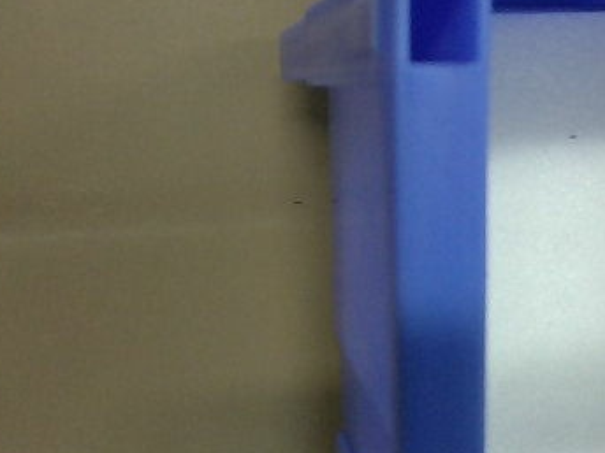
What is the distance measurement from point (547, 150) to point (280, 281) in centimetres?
8.7

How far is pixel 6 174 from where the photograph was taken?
0.235m

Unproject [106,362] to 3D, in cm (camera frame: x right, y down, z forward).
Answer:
(-5.7, 4.0, 24.5)

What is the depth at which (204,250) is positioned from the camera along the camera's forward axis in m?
0.240

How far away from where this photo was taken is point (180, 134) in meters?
0.235

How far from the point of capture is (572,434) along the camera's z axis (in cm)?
23.0

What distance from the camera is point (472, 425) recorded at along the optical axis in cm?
10.3

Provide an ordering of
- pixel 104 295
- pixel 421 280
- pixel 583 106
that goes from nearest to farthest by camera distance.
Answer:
1. pixel 421 280
2. pixel 583 106
3. pixel 104 295

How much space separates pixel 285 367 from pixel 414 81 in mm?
168

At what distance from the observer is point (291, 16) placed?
236 millimetres

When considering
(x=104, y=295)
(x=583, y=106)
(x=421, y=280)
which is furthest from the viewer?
(x=104, y=295)

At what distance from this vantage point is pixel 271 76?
0.237 metres

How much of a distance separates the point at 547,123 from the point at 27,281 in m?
0.153

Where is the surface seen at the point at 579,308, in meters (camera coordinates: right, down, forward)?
(0.078, 0.023, 0.223)

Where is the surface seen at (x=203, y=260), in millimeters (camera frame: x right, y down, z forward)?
(-29, 10, 241)

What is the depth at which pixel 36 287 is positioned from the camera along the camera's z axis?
0.240 meters

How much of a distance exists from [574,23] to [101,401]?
6.79 inches

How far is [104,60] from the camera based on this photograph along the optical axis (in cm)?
23.0

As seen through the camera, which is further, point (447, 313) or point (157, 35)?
point (157, 35)

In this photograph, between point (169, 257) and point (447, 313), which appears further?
point (169, 257)

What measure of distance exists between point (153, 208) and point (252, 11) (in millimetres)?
63

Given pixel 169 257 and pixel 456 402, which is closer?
pixel 456 402

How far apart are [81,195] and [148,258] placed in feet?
0.084
